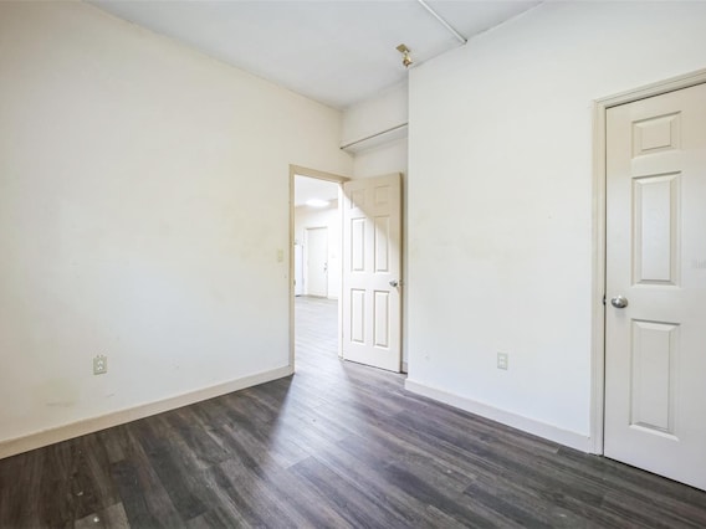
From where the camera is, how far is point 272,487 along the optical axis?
168 cm

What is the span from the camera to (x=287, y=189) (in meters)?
3.32

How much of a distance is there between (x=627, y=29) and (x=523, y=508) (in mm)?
2611

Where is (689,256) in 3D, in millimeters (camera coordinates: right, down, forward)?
(1728, -41, 1795)

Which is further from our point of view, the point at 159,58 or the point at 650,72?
the point at 159,58

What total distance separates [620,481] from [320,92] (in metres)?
3.73

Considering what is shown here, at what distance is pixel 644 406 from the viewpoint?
1.92 m

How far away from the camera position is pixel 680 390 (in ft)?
5.99

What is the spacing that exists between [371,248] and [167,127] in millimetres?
2172

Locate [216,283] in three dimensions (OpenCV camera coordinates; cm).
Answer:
(-119, 17, 281)

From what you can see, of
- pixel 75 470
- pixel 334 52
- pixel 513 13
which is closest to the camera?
pixel 75 470

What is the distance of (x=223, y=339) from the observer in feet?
9.34

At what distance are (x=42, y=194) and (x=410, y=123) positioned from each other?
9.06 ft

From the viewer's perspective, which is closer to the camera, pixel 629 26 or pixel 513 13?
pixel 629 26

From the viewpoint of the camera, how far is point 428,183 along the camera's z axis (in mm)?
2846

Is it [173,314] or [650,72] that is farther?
[173,314]

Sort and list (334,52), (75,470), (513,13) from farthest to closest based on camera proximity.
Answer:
1. (334,52)
2. (513,13)
3. (75,470)

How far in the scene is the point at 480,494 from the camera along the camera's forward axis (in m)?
1.68

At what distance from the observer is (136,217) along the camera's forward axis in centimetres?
236

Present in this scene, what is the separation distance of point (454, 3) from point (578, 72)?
0.91 meters

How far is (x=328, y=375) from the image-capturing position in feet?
10.9

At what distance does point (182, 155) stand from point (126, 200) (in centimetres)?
56

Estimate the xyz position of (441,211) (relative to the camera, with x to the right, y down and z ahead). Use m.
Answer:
(0.72, -0.43, 2.76)
